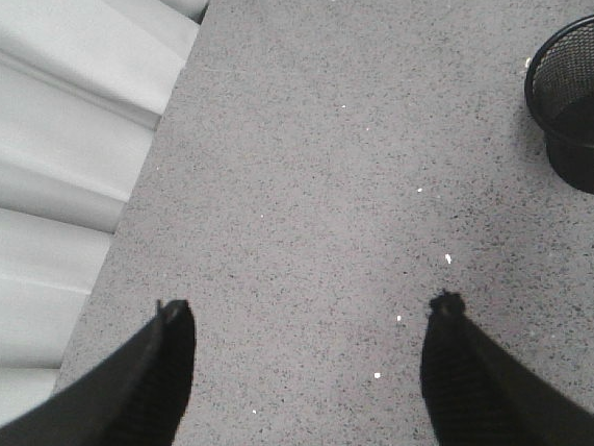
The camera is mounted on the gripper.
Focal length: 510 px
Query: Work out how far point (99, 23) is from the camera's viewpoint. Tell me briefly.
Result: Point (99, 23) sits 20.6 inches from the camera.
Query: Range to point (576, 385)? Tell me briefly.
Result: The camera depth at point (576, 385) is 13.5 inches.
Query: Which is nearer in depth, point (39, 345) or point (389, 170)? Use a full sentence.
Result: In the comparison between point (39, 345) and point (389, 170), the closer to the camera is point (389, 170).
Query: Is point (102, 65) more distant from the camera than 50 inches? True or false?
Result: false
